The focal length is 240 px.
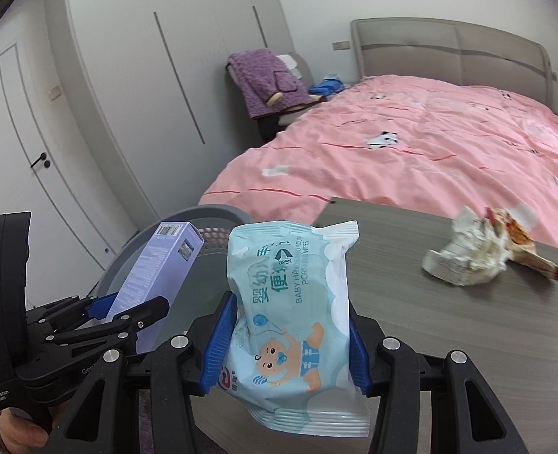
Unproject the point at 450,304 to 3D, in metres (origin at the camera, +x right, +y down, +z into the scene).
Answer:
(0.150, 0.066, 0.162)

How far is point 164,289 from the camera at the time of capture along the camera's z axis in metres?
0.181

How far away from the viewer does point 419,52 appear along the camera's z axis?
1.288 metres

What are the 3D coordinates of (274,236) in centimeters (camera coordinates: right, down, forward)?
(-0.3, 0.5, 12.6)

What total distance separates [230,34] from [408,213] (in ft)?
6.061

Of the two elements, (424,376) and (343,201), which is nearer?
(424,376)

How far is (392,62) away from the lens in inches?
58.39

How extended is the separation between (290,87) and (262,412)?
1.585 meters

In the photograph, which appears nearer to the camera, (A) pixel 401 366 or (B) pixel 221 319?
(A) pixel 401 366

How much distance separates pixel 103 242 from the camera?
4.620 ft

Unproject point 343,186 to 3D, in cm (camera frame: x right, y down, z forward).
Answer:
(13.1, -8.3, 47.0)

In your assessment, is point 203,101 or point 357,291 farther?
point 203,101

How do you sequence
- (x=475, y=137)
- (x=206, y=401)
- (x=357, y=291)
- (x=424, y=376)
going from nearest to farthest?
(x=424, y=376), (x=206, y=401), (x=357, y=291), (x=475, y=137)

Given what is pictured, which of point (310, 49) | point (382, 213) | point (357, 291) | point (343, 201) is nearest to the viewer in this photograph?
point (357, 291)

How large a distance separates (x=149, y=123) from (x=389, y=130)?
115.0 cm

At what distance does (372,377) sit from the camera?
2.36 inches

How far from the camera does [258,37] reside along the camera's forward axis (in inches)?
61.21

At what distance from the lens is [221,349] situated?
0.084m

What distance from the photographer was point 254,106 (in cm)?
130.3

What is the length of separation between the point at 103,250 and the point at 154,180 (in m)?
0.781

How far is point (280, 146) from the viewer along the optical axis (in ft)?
2.420

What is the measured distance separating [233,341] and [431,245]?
0.713 feet

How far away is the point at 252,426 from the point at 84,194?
176.4 centimetres
